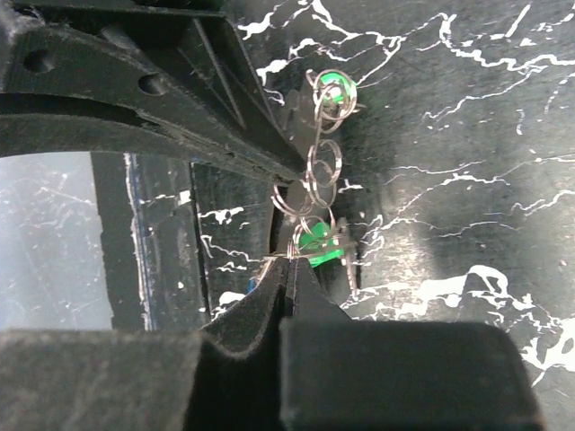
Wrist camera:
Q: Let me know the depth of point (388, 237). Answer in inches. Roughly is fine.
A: 9 in
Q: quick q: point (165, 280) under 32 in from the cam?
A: Yes
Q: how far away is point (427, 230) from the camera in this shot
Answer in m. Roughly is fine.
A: 0.22 m
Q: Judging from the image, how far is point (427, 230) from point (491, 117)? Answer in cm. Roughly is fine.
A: 7 cm
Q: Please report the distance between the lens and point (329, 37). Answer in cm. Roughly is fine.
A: 25 cm
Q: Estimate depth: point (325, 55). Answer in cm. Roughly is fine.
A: 25 cm
